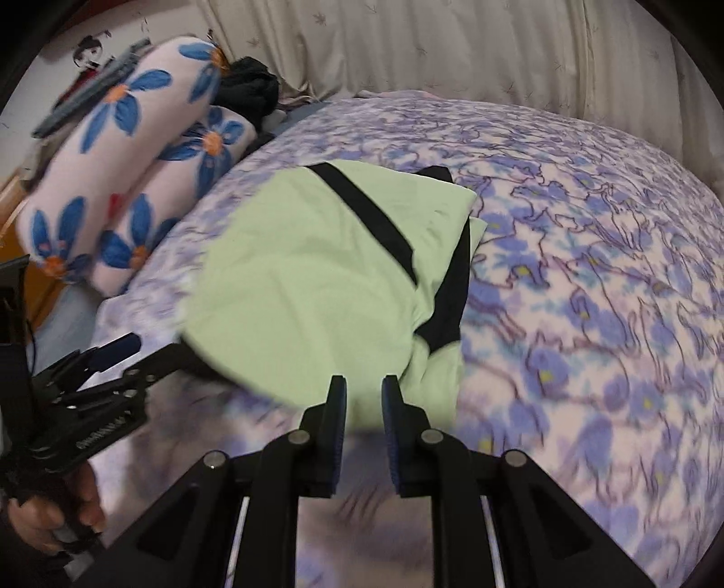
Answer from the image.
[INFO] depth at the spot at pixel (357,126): 554 mm.
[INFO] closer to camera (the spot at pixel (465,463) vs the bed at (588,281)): The spot at pixel (465,463).
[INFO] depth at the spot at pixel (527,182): 310 mm.
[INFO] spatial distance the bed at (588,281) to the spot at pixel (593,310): 37 mm.
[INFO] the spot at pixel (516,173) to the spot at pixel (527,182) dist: 28 mm.
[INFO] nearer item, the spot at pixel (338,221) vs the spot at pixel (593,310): The spot at pixel (593,310).
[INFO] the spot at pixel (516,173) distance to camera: 326 mm.
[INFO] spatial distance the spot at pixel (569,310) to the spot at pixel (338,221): 246 mm.
